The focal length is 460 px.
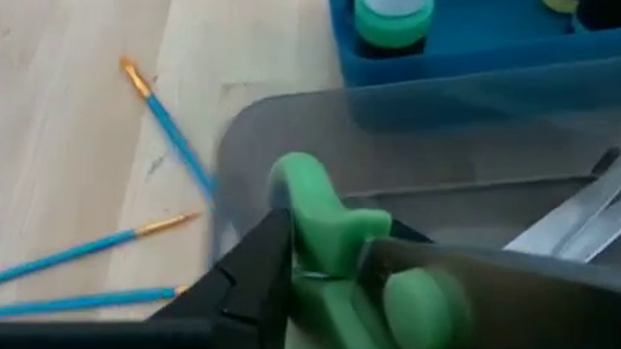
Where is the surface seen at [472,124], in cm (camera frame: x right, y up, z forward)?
(8.4, 2.6, 24.5)

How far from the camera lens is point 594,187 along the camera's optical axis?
0.228 metres

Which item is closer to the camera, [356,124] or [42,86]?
[356,124]

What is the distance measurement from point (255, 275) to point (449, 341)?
0.094 feet

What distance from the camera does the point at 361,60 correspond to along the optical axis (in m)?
0.197

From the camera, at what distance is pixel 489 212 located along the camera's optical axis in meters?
0.231

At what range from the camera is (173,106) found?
0.276 metres

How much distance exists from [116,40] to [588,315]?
325 mm

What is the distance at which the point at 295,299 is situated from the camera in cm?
9.2

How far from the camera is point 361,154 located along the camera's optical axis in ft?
0.819

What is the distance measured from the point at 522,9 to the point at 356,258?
0.857 feet

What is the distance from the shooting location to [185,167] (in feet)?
0.841

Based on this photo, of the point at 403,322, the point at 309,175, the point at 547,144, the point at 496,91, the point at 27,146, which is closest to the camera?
the point at 403,322

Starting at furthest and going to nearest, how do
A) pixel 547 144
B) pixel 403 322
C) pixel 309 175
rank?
pixel 547 144 → pixel 309 175 → pixel 403 322

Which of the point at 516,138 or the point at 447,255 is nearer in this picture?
the point at 447,255

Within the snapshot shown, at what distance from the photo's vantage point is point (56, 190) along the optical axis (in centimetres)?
25.6

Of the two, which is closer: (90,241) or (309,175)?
(309,175)

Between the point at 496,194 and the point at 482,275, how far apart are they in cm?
19.1

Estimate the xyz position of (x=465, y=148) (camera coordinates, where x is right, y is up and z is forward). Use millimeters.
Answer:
(81, 14, 248)

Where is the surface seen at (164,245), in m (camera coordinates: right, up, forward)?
(-0.076, -0.037, 0.236)

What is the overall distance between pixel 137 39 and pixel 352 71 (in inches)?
6.90

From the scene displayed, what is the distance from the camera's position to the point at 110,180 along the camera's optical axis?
0.840ft

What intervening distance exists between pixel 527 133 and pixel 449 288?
20.6 centimetres
